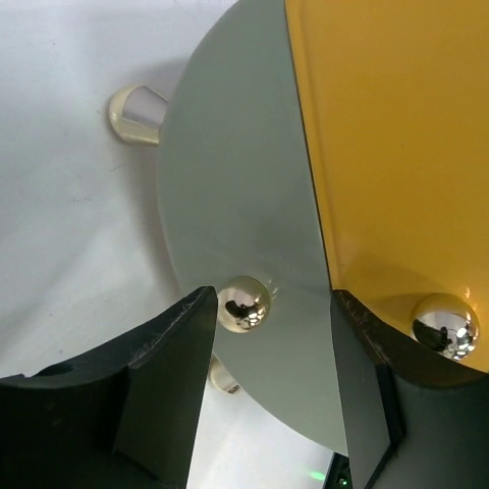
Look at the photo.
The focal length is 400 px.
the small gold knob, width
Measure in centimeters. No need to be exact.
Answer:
About 2 centimetres
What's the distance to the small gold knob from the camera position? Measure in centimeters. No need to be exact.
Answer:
About 15 centimetres
